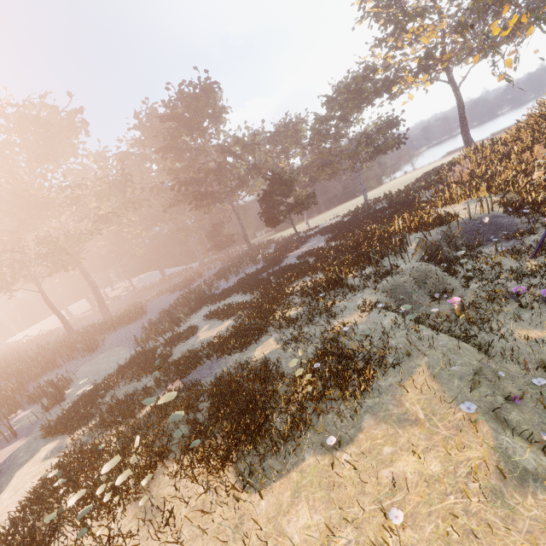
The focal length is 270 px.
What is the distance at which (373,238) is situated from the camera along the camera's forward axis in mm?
19875

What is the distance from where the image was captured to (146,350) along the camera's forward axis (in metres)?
19.0

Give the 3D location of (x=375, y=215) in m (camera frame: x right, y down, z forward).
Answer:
(10.47, -5.86, 27.80)

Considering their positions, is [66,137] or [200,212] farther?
[200,212]

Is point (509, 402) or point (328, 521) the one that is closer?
point (328, 521)

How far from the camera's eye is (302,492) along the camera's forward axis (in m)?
5.35

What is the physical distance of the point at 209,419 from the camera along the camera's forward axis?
877cm

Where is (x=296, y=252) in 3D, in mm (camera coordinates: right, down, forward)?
(2558, -2186, 29766)

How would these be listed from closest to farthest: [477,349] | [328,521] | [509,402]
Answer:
[328,521]
[509,402]
[477,349]

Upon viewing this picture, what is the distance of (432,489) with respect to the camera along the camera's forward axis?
4453 mm

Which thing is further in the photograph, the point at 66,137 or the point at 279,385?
the point at 66,137

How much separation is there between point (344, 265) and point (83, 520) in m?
14.6

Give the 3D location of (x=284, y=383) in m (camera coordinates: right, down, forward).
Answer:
(0.37, 3.55, 8.77)

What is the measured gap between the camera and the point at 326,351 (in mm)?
8805

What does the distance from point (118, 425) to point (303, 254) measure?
1853 cm

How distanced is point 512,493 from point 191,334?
16463 millimetres

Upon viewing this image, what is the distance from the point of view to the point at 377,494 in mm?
4746

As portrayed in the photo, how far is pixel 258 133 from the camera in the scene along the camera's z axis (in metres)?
43.2

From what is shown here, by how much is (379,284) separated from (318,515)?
880 centimetres

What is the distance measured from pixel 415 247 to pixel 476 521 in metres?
13.0

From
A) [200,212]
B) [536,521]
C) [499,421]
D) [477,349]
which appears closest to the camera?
[536,521]

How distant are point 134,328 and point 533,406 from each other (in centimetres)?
3413

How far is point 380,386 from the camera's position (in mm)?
6859
